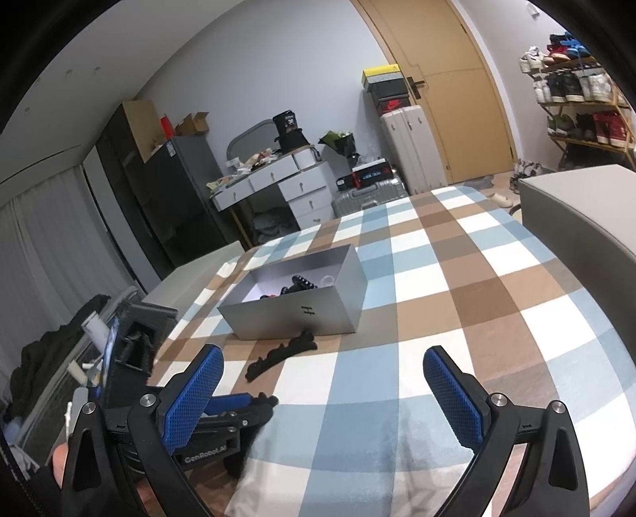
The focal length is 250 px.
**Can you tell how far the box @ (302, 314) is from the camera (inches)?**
10.7

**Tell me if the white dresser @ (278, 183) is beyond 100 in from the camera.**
no

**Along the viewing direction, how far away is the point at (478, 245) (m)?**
0.298

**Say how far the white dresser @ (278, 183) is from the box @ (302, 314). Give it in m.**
1.663

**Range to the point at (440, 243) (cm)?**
34.5

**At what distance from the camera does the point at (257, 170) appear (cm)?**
169.2

